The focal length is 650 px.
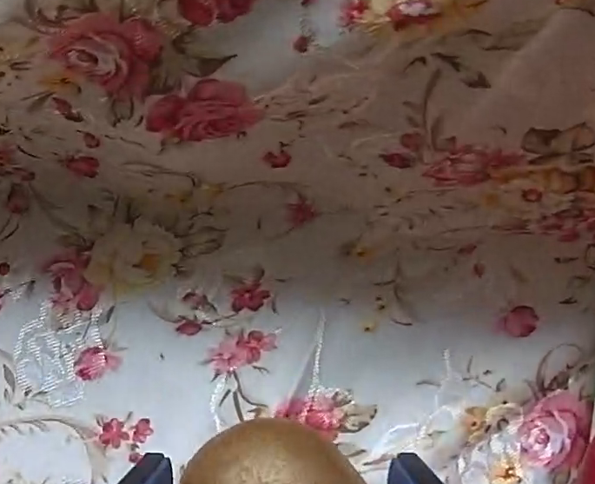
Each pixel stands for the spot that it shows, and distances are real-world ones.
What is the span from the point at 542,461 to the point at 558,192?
85mm

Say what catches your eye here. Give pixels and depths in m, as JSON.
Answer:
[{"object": "tabletop", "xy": [68, 377], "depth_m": 0.193}]

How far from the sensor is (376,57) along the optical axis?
0.443 ft

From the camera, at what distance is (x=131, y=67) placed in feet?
0.491

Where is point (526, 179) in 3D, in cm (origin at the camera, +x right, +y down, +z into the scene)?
(6.2, -1.8, 16.8)

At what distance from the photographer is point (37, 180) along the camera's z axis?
21.5 cm

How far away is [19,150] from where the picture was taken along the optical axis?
0.652 feet

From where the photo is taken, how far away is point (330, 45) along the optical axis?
13.3 centimetres

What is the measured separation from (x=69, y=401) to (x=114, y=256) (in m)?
0.050

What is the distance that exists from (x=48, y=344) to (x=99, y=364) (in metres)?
0.019

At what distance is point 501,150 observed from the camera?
15.9 centimetres

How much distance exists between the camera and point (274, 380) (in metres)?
0.194

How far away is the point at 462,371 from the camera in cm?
19.7

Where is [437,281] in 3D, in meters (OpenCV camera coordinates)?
(0.045, 0.012, 0.207)

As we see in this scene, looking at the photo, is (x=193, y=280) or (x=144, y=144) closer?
(x=144, y=144)

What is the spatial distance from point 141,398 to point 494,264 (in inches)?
4.78

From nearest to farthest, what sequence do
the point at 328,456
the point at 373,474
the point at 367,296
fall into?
the point at 328,456 < the point at 373,474 < the point at 367,296
